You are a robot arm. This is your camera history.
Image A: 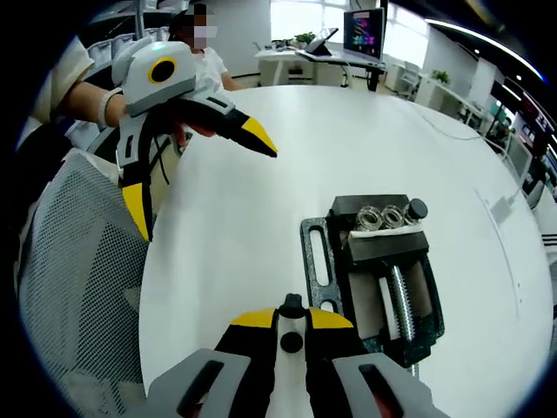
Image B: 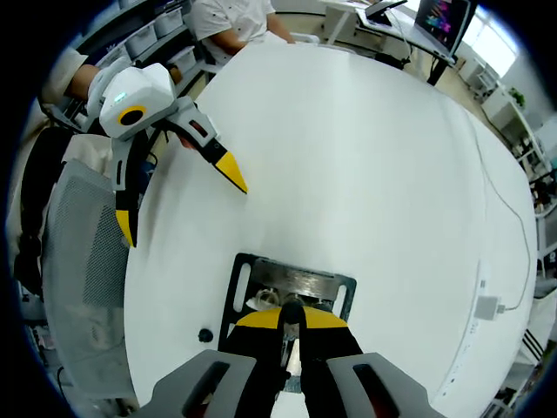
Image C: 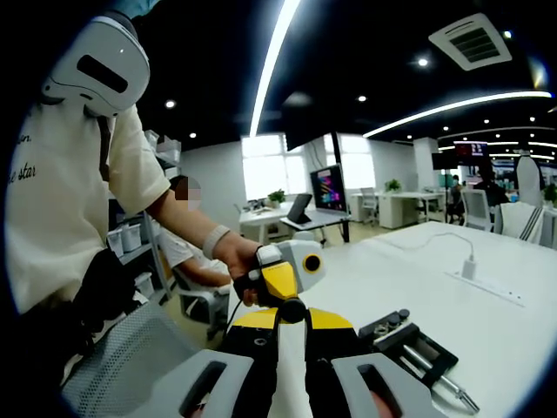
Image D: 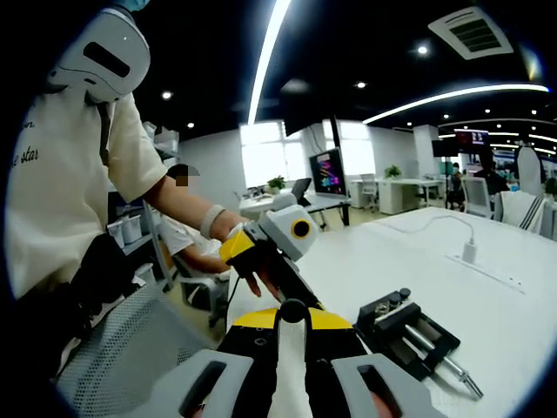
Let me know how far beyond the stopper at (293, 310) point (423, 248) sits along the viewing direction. Something like 350 millimetres.
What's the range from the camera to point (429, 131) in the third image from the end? 240 millimetres.
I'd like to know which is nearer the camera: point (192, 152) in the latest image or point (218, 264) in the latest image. Point (218, 264) in the latest image is closest.
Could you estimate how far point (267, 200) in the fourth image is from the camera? That's 2460 millimetres.
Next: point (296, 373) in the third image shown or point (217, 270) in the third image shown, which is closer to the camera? Point (296, 373) in the third image shown, by the look of it.
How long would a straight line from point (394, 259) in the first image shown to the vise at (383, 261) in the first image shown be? approx 11 millimetres
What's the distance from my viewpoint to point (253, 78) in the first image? 3160 millimetres or so.
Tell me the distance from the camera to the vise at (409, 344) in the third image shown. 179 millimetres or so.
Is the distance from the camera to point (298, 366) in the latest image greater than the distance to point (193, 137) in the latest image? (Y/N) N
